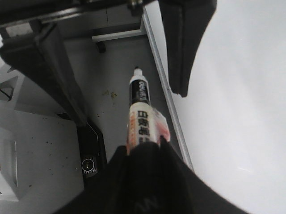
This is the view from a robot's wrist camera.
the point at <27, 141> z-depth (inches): 20.6
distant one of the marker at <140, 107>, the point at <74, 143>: point at <74, 143>
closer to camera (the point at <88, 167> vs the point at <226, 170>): point at <226, 170>
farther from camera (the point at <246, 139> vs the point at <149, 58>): point at <149, 58>
